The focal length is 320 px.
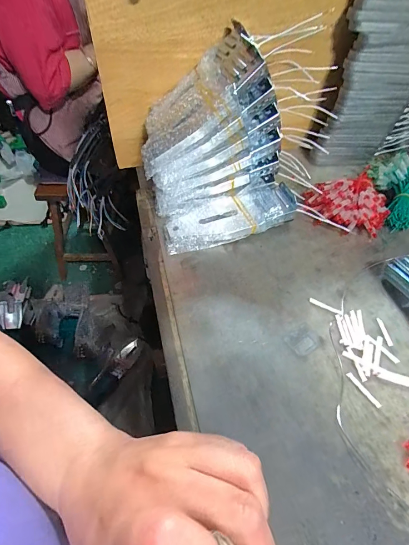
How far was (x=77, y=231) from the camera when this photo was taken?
153.0 centimetres

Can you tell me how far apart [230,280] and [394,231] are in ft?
0.829

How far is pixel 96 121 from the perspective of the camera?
2.010 ft

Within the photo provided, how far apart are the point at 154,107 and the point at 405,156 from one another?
37.3 cm

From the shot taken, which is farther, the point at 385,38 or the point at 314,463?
the point at 385,38

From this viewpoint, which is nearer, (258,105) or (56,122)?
(258,105)

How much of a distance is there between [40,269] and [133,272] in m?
0.423

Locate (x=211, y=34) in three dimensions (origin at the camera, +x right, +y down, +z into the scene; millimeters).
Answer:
(9, -315, 424)

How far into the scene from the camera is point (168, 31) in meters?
0.419

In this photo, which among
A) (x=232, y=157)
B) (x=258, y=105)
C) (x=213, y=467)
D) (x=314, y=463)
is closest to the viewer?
(x=213, y=467)

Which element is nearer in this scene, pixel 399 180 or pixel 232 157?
pixel 232 157

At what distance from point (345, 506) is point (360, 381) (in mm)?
110

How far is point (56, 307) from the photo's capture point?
1137 millimetres

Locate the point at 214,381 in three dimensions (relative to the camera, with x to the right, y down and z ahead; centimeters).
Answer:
(1.0, 10.9, 31.9)

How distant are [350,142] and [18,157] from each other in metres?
1.917

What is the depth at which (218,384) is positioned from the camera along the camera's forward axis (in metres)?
0.317

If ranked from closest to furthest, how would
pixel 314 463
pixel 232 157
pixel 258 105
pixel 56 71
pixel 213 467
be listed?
pixel 213 467
pixel 314 463
pixel 258 105
pixel 232 157
pixel 56 71

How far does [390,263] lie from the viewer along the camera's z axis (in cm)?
38.0

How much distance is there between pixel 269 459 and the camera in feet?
0.900

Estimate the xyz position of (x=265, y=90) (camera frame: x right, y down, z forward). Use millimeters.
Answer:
(72, -216, 381)

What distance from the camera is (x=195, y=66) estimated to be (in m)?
0.440

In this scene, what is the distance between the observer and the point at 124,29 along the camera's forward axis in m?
0.402

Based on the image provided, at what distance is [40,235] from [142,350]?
2.742 ft
